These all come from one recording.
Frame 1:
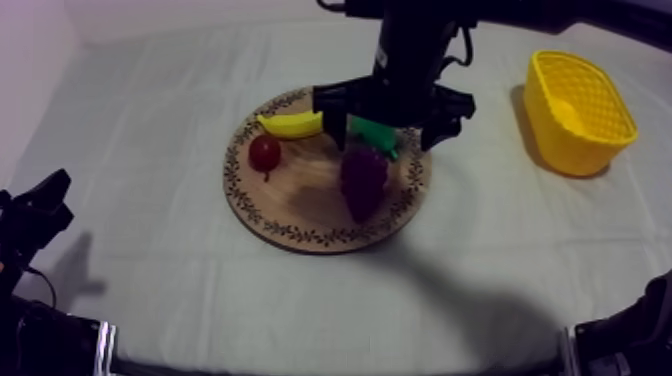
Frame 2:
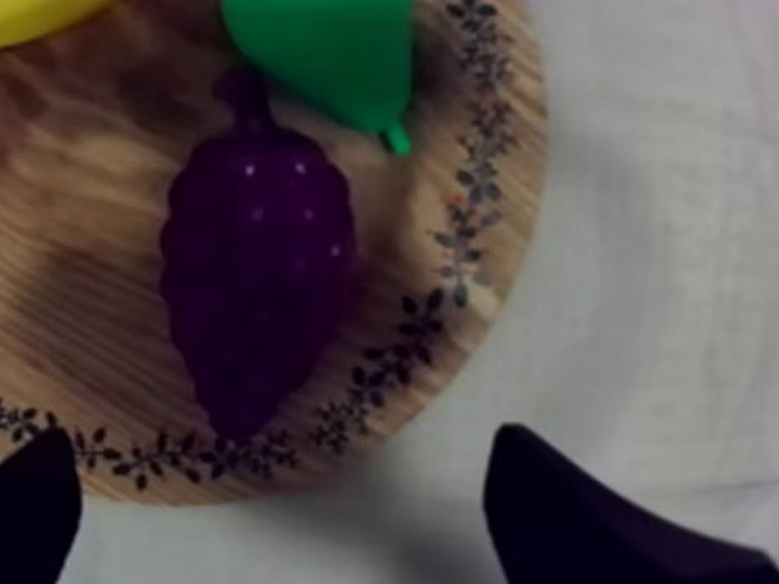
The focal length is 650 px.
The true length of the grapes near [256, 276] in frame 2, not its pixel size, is 122 millimeters.
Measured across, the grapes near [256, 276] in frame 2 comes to 62 millimeters.
